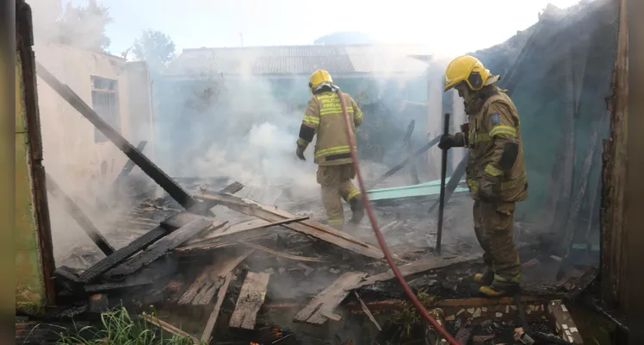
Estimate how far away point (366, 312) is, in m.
3.635
